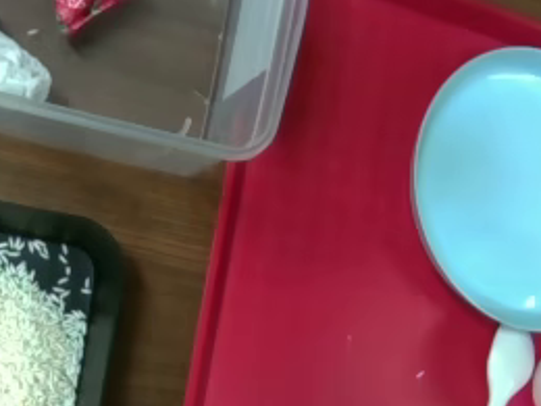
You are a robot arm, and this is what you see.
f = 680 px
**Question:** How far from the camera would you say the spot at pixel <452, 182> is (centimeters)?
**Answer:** 44.8 centimeters

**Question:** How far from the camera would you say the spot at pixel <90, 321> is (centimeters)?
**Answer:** 35.5 centimeters

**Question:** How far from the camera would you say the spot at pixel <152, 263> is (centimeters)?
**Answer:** 37.6 centimeters

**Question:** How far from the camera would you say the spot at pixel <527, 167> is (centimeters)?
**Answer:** 47.1 centimeters

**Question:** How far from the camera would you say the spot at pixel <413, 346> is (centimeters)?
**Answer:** 42.3 centimeters

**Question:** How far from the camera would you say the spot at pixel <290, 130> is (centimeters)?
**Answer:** 41.7 centimeters

